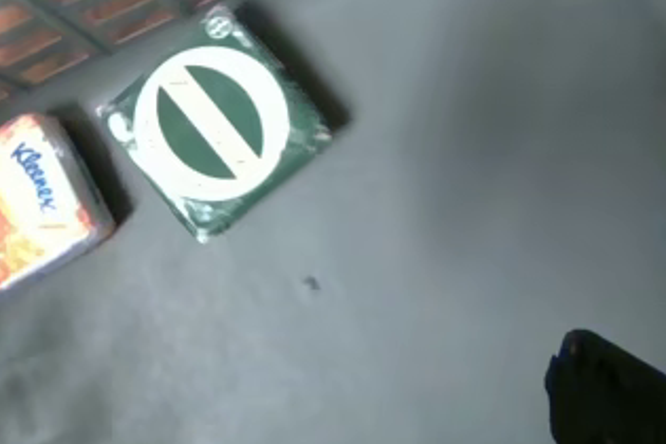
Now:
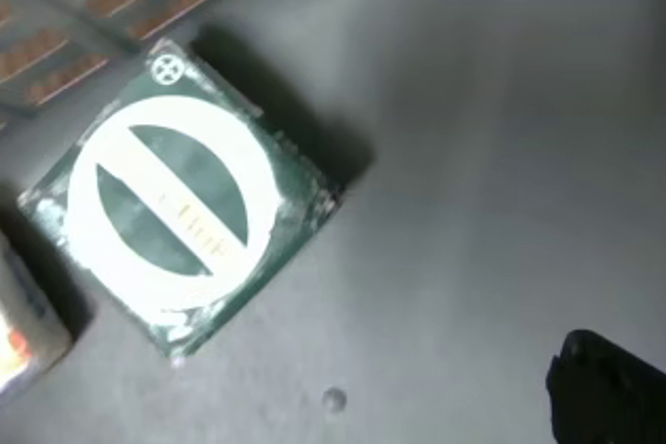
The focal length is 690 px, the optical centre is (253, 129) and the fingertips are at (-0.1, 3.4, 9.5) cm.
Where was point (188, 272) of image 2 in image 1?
[217, 175]
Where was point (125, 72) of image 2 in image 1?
[185, 27]
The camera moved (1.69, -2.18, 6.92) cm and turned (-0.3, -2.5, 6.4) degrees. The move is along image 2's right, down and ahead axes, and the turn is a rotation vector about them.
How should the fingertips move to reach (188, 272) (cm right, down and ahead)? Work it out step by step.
In image 1: (217, 175)
Lens distortion: small
Corrected for the turn = (217, 175) rotated by (0.3, 2.5, -6.4) degrees = (252, 173)
Disparity in y = 173 − 272 = -99 px
Pixels from centre = 173 − 129 = 44 px
Depth = (focal length × move down − pixels from centre × move ahead) ÷ disparity = (690 × (-2.18) − 44 × 6.92) ÷ (-99) = (-1504.2 − 304.48) ÷ (-99) = -1808.68 ÷ (-99) = 18.3 cm
Right of the camera = (x − centre x) × depth ÷ focal length = (188 − 253) × 18.3 ÷ 690 = -1.7 cm
Down from the camera = (y − centre y) × depth ÷ focal length = (272 − 129) × 18.3 ÷ 690 = 3.8 cm
From the fingertips = (right, down, depth) − fingertips = (-1.7, 3.8, 18.3) − (-0.1, 3.4, 9.5) = (-1.6, 0.4, 8.8) cm
Is that point where the fingertips would close? no
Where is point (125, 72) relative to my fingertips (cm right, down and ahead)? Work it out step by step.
In image 1: (185, 27)
Lens distortion: small
Corrected for the turn = (185, 27) rotated by (0.3, 2.5, -6.4) degrees = (204, 30)
Disparity in x = 204 − 125 = 79 px
Pixels from centre = 204 − 253 = -49 px
Depth = (focal length × move right − pixels from centre × move ahead) ÷ disparity = (690 × 1.69 − (-49) × 6.92) ÷ 79 = (1166.1 − (-339.08)) ÷ 79 = 1505.18 ÷ 79 = 19.1 cm
Right of the camera = (x − centre x) × depth ÷ focal length = (125 − 253) × 19.1 ÷ 690 = -3.5 cm
Down from the camera = (y − centre y) × depth ÷ focal length = (72 − 129) × 19.1 ÷ 690 = -1.6 cm
From the fingertips = (right, down, depth) − fingertips = (-3.5, -1.6, 19.1) − (-0.1, 3.4, 9.5) = (-3.4, -5.0, 9.6) cm
Is that point where the fingertips would close? no
